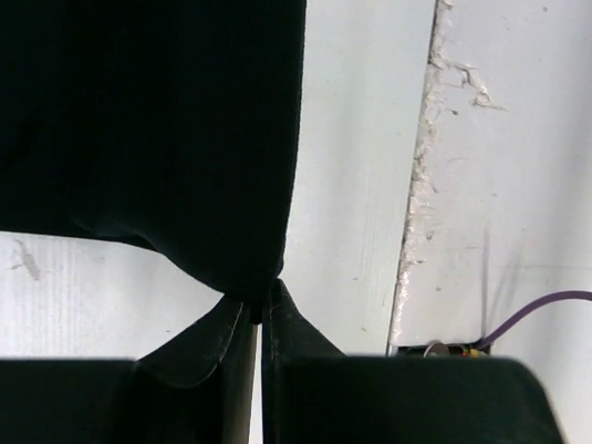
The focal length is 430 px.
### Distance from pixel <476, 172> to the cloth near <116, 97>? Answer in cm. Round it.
31 cm.

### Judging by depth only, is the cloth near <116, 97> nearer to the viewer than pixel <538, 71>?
Yes.

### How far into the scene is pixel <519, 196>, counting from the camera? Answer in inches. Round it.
17 in.

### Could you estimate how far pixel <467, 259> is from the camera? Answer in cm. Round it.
41 cm.

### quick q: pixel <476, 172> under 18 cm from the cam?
No.

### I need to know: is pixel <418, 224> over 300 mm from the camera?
Yes.

